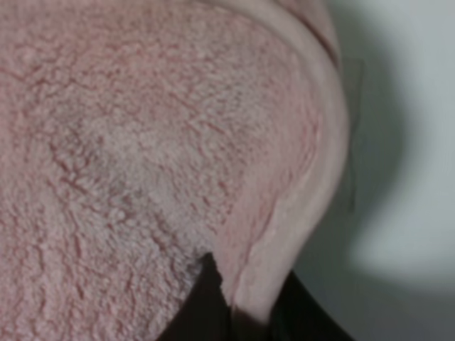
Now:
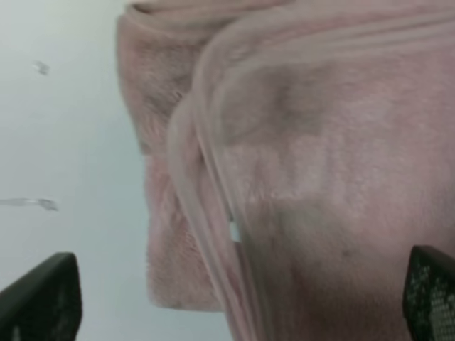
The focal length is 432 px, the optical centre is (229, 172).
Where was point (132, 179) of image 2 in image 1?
out of view
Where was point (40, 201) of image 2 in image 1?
out of view
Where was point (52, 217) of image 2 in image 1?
out of view
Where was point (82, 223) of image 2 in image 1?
out of view
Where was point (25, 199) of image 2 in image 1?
out of view
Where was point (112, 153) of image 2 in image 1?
out of view
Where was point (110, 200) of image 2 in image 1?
out of view
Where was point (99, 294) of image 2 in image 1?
out of view
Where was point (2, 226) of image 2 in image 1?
out of view
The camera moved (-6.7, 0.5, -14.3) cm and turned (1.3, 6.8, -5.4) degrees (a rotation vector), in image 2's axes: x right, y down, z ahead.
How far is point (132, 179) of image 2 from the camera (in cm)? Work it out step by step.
In image 1: out of view, so can't triangulate
Depth by eye ≈ 24.4 cm
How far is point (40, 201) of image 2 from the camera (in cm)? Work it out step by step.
In image 1: out of view, so can't triangulate
Depth by eye ≈ 24.5 cm
